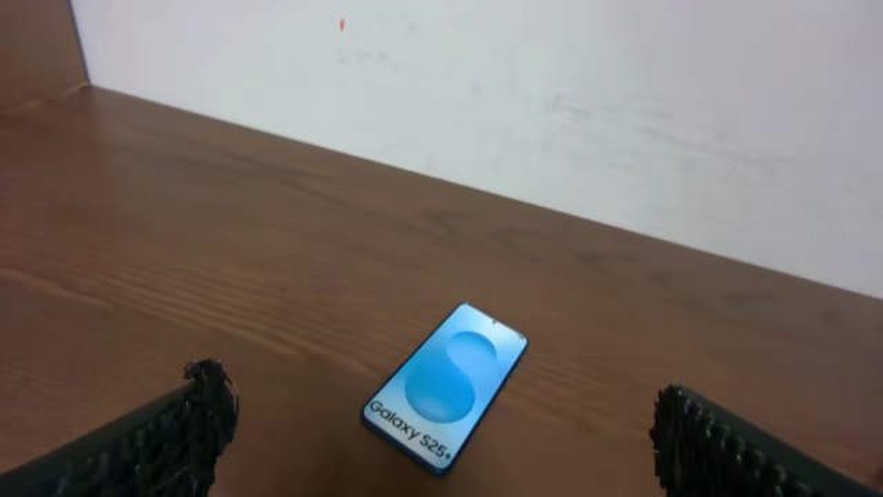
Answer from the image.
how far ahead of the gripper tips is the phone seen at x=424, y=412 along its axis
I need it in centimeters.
~17.1 centimeters

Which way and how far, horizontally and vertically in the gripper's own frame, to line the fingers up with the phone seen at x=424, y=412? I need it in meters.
0.015 meters to the left, 0.179 meters down

